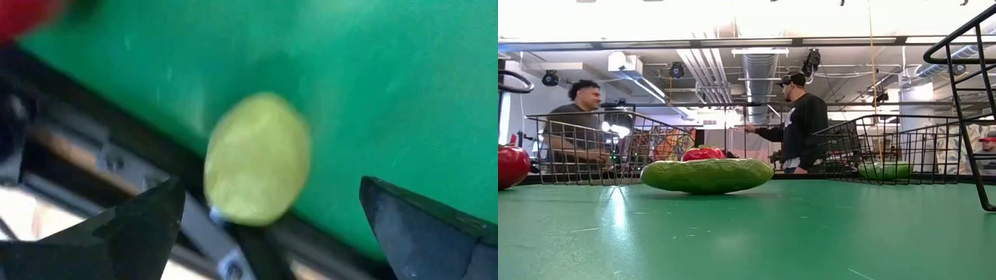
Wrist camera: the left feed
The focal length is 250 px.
Is the yellow-green lime @ 257,159 less than 4 cm from the gripper's fingertips? Yes or no?
yes
